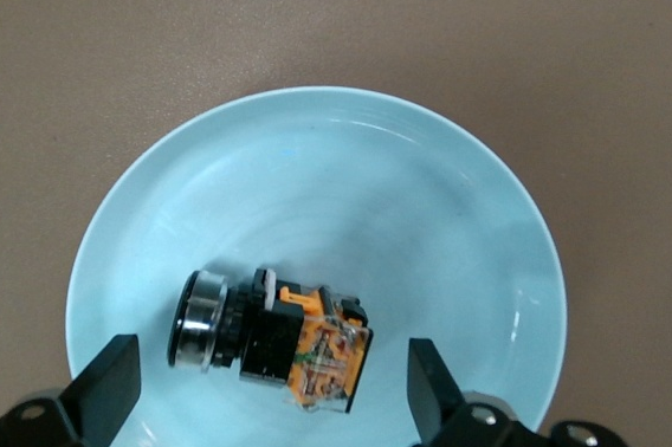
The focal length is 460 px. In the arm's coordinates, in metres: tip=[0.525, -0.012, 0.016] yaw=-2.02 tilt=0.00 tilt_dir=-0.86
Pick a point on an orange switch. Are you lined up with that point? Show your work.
Orange switch: at (270, 342)
Spot straight below the gripper: (277, 349)
Error right in the picture ≈ -0.002 m
Error up in the picture ≈ 0.006 m
Picture right, in the arm's axes = (cos(yaw), sin(yaw)) = (cos(-2.02), sin(-2.02)) = (-0.434, -0.901)
Picture up, in the arm's axes = (-sin(yaw), cos(yaw)) = (0.901, -0.434)
Move = error right * picture right + error up * picture up = -0.002 * (-0.434, -0.901) + 0.006 * (0.901, -0.434) = (0.006, -0.001) m
Target = tip + move = (0.525, -0.012) + (0.006, -0.001) = (0.531, -0.013) m
Length of the move = sqrt(0.006^2 + (-0.001)^2) = 0.006 m
Lined up (within 0.02 m)? 0.006 < 0.02, so yes
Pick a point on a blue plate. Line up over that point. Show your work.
Blue plate: at (401, 182)
Spot straight below the gripper: (277, 349)
Error right in the picture ≈ 0.049 m
Error up in the picture ≈ 0.057 m
Picture right, in the arm's axes = (cos(yaw), sin(yaw)) = (cos(-2.02), sin(-2.02)) = (-0.434, -0.901)
Picture up, in the arm's axes = (-sin(yaw), cos(yaw)) = (0.901, -0.434)
Move = error right * picture right + error up * picture up = 0.049 * (-0.434, -0.901) + 0.057 * (0.901, -0.434) = (0.030, -0.069) m
Target = tip + move = (0.525, -0.012) + (0.030, -0.069) = (0.555, -0.081) m
Length of the move = sqrt(0.030^2 + (-0.069)^2) = 0.075 m
Lined up already (within 0.02 m)? 0.075 >= 0.02, so no
